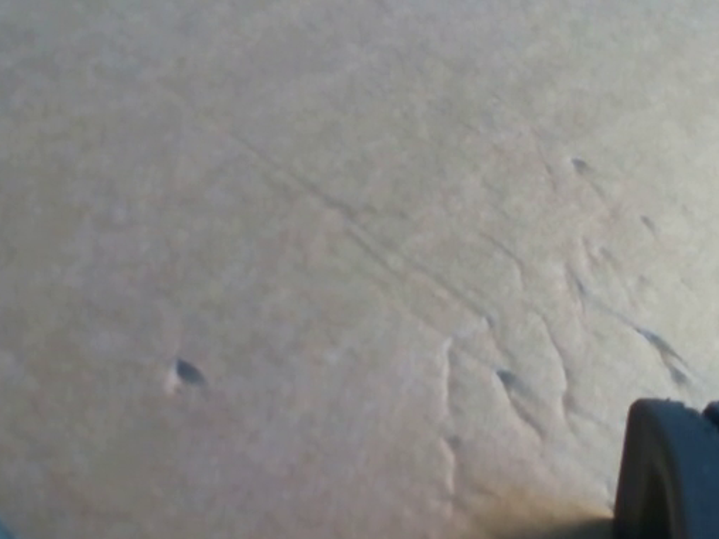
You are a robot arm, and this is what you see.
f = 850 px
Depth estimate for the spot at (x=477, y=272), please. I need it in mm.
133 mm from the camera.

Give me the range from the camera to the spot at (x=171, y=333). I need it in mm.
The camera is 111 mm from the spot at (x=171, y=333).

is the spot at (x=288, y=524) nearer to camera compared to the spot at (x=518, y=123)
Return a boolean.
true

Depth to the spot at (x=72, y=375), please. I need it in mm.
It's 104 mm away.

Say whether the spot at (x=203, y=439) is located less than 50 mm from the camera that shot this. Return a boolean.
false

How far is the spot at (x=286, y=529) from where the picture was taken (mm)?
Somewhere near 99 mm.

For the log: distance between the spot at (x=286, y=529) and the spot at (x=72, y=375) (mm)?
About 32 mm, straight-line.

